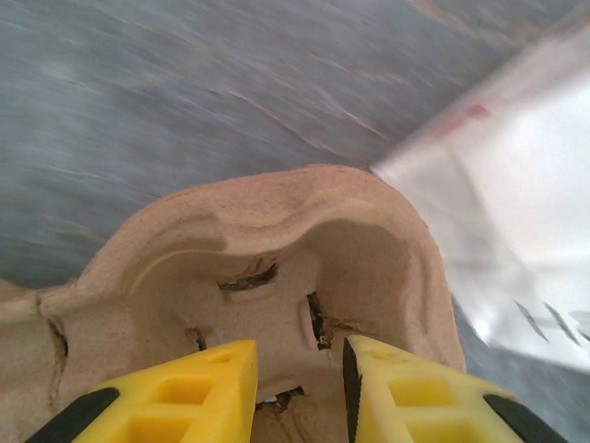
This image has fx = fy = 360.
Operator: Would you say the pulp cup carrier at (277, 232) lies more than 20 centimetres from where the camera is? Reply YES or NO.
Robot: NO
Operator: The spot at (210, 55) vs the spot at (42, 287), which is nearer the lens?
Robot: spot at (42, 287)
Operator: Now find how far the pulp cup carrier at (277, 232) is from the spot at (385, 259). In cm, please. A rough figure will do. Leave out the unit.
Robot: 4
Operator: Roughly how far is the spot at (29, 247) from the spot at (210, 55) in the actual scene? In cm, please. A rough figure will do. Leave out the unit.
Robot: 10
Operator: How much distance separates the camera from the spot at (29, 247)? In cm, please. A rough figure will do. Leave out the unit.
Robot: 13
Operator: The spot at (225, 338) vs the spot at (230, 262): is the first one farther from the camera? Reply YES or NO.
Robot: YES
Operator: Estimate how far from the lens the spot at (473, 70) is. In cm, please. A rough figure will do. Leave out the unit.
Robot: 21
